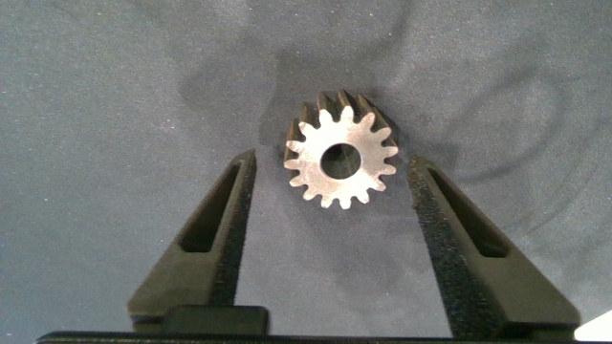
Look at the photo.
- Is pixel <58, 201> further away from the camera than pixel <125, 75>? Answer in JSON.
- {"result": true}
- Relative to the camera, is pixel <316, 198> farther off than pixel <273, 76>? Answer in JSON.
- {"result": true}
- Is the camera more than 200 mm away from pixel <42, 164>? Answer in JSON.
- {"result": false}
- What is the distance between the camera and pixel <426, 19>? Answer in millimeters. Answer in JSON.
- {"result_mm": 119}
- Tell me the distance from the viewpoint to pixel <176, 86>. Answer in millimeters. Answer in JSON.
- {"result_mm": 129}
